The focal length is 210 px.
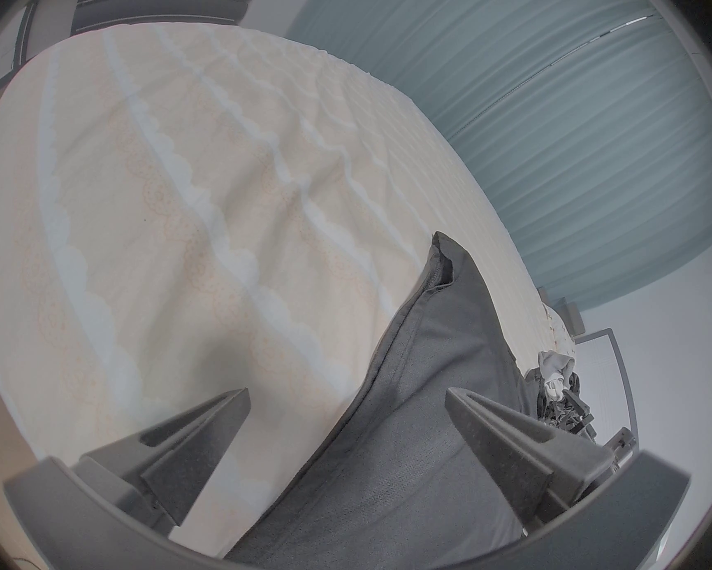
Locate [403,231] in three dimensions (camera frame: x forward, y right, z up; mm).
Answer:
(233, 53, 60)

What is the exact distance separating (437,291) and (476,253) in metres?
0.249

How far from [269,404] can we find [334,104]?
15.01 inches

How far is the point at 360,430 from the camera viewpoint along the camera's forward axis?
0.364 ft

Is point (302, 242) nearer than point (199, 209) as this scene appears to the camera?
No

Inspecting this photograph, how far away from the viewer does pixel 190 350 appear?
7.6 centimetres

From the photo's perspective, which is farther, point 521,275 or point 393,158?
point 521,275

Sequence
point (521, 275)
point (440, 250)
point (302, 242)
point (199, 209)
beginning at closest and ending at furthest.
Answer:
point (199, 209) → point (302, 242) → point (440, 250) → point (521, 275)

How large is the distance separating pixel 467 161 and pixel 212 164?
5.172 ft

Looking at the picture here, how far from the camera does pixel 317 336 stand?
0.122 meters

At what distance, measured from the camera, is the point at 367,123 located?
0.316 m

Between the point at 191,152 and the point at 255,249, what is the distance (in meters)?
0.085

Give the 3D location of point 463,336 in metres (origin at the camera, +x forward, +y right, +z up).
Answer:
(0.228, 0.124, -0.059)

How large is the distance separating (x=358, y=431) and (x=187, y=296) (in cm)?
11.7

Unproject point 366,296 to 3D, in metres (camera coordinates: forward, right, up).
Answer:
(0.158, 0.008, -0.009)

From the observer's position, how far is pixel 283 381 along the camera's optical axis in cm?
10.0

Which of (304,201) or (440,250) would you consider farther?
(440,250)

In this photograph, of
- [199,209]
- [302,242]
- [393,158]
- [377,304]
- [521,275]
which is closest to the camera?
[199,209]

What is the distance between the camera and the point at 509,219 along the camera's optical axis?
1297 mm

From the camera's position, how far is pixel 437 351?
186 mm

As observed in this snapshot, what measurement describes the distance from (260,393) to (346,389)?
5.2 cm

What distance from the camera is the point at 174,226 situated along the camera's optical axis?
0.087 meters

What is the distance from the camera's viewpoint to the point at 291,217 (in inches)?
5.50
